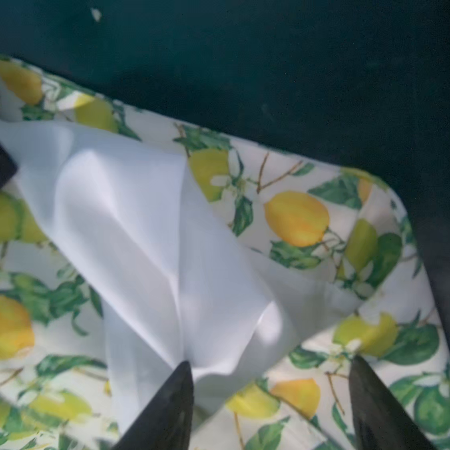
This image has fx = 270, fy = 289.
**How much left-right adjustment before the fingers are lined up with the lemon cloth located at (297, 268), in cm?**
1.3 cm right.

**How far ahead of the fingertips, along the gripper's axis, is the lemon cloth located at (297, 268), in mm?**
26 mm.

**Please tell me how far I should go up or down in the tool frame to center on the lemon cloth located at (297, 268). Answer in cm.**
2.9 cm up.

